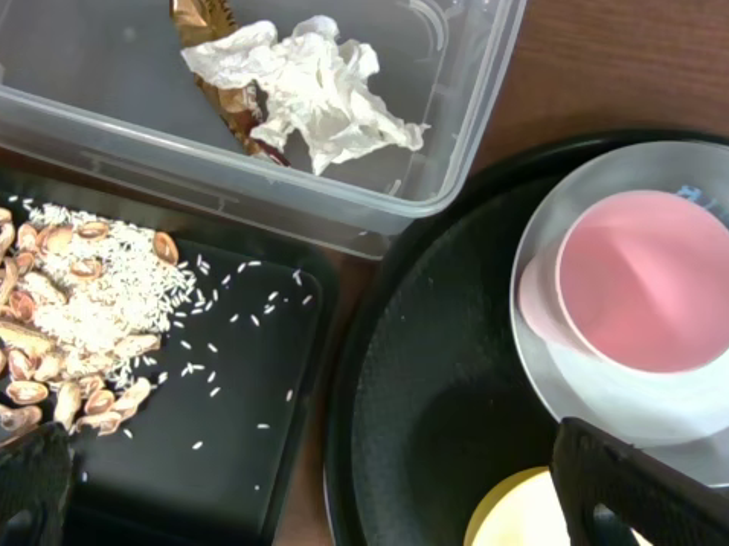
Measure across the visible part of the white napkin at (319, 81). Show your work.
Actual size ≈ 7.9 cm
Endpoints: (258, 138), (360, 44)
Size in pixels = √((360 − 258)² + (138 − 44)²) = 139 px
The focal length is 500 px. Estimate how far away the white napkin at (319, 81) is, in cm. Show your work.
Distance = focal length × actual size ÷ size in pixels = 500 × 7.9 ÷ 139 = 28.4 cm
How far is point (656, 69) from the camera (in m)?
0.316
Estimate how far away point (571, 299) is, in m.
0.218
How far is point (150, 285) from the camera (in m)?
0.302
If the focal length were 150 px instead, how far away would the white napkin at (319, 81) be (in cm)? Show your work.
Distance = focal length × actual size ÷ size in pixels = 150 × 7.9 ÷ 139 = 8.5 cm
